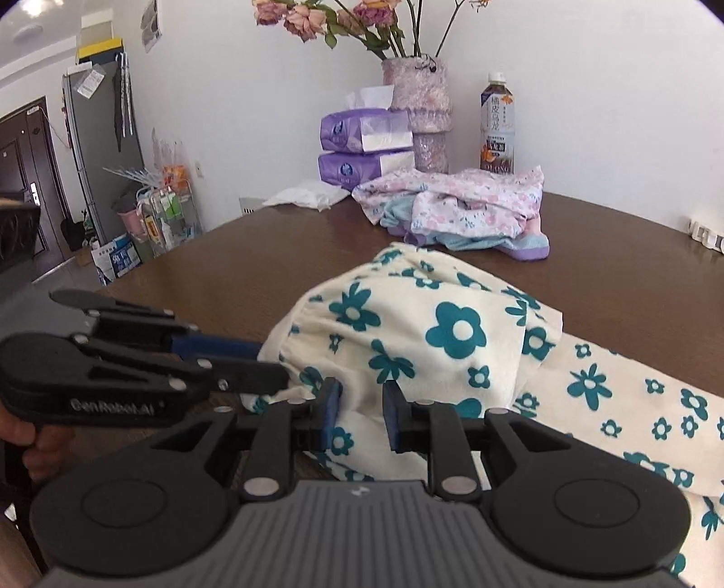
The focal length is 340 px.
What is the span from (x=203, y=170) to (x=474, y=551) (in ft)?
5.795

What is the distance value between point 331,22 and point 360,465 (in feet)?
2.178

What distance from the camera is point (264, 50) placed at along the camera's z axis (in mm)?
828

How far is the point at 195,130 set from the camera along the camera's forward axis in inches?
52.69

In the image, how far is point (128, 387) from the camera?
103 mm

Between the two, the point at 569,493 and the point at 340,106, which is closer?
the point at 569,493

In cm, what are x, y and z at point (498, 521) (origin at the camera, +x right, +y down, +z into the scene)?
(2.2, 3.5, 4.4)

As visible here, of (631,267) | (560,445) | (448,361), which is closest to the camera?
(560,445)

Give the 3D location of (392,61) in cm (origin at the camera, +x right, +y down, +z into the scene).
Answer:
(5.5, -43.9, 49.1)

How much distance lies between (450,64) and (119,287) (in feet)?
2.264

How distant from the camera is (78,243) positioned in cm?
260.4

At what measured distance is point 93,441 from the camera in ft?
0.543

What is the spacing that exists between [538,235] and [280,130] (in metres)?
0.925

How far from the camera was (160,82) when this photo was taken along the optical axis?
1.405 metres

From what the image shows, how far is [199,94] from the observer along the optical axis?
3.881 ft

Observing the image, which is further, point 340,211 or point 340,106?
point 340,106

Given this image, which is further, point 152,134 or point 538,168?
point 152,134

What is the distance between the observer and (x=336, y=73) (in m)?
0.723

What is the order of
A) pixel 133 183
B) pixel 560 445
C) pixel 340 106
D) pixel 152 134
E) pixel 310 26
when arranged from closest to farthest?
pixel 560 445 < pixel 310 26 < pixel 340 106 < pixel 152 134 < pixel 133 183

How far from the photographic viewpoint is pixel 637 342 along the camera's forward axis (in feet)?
0.654

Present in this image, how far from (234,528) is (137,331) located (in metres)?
0.168

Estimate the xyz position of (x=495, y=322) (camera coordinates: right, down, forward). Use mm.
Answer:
(67, 8, 160)

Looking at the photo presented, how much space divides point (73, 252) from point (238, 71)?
3139 millimetres
